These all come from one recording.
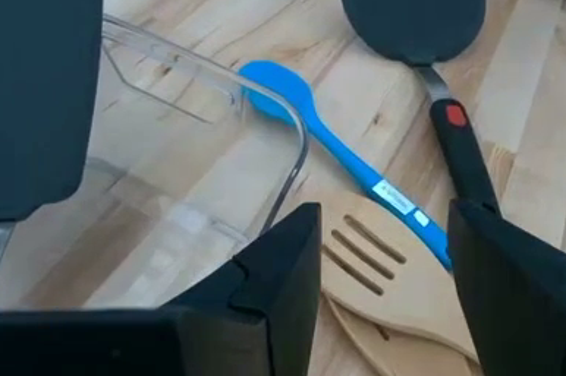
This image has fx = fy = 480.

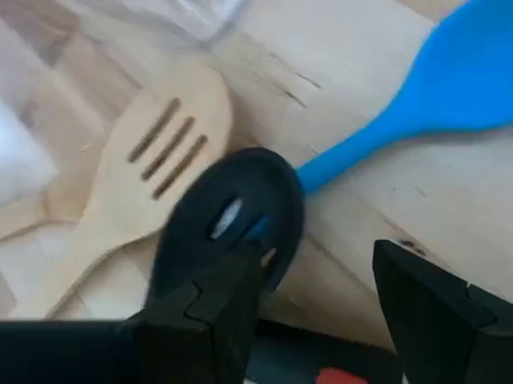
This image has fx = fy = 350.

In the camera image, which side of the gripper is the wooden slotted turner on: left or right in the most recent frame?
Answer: Left
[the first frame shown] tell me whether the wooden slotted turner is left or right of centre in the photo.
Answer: Right
